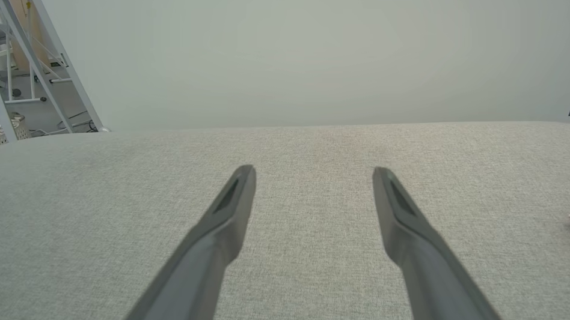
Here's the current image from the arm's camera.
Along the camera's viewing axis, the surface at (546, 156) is 0.311 metres out.
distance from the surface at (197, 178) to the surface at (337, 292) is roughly 0.208 metres
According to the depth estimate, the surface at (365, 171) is 0.321 metres from the camera.
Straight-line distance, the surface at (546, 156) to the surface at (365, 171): 0.209 metres.
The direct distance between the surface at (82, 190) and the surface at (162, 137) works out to 0.140 metres.
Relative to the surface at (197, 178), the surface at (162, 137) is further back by 0.123 metres.
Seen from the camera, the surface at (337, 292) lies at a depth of 0.212 metres.
